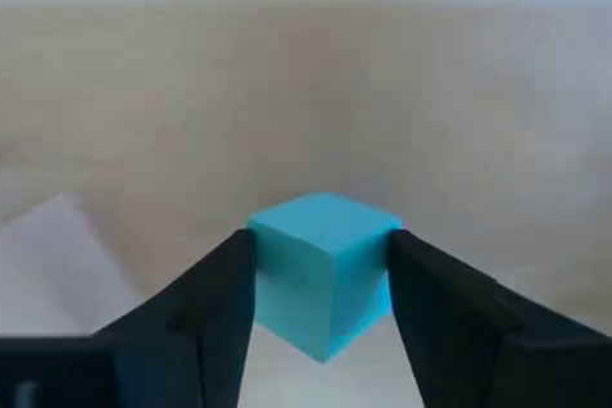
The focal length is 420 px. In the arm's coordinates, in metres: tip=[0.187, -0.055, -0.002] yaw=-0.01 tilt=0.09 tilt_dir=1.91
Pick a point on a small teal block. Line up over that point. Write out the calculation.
Small teal block: pixel (321, 234)
Where the gripper would land: (328, 245)
Error right in the picture ≈ -0.002 m
Error up in the picture ≈ 0.007 m
Picture right, in the arm's axes = (cos(yaw), sin(yaw)) = (cos(-0.01), sin(-0.01)) = (1.000, -0.010)
Picture up, in the arm's axes = (-sin(yaw), cos(yaw)) = (0.010, 1.000)
Move = error right * picture right + error up * picture up = -0.002 * (1.000, -0.010) + 0.007 * (0.010, 1.000) = (-0.002, 0.007) m
Target = tip + move = (0.187, -0.055) + (-0.002, 0.007) = (0.185, -0.048) m
Distance to move = sqrt((-0.002)^2 + 0.007^2) = 0.007 m
Lined up before the move (within 0.02 m)? 0.007 < 0.02, so yes
